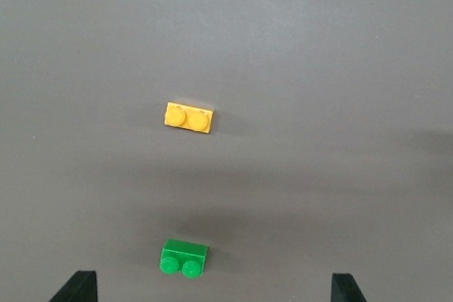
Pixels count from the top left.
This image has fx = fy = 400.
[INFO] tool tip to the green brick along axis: 0.39 meters
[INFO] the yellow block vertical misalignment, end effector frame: up by 0.05 meters
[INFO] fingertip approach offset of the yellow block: 0.38 meters
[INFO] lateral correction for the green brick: left by 0.07 meters
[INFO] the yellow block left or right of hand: left
